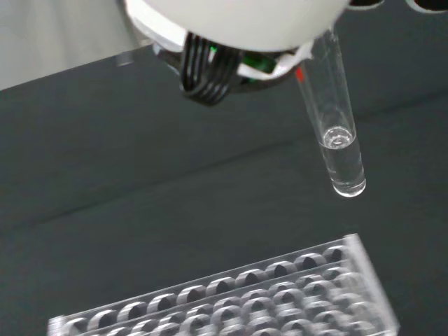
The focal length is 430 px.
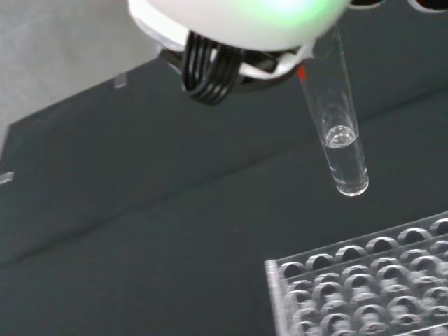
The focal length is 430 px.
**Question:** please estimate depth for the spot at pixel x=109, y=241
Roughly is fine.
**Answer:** 53 centimeters

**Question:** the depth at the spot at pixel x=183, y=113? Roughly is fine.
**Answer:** 64 centimeters

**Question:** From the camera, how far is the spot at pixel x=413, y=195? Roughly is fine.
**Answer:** 42 centimeters

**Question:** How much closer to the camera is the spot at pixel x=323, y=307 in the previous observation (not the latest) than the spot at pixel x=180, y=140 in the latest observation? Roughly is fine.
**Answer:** 22 centimeters

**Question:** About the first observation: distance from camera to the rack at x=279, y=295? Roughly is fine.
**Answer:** 39 centimeters

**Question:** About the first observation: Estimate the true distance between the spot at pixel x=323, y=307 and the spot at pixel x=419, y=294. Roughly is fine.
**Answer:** 9 centimeters

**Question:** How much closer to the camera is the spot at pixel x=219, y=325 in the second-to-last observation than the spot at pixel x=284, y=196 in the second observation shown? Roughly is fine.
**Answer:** 9 centimeters

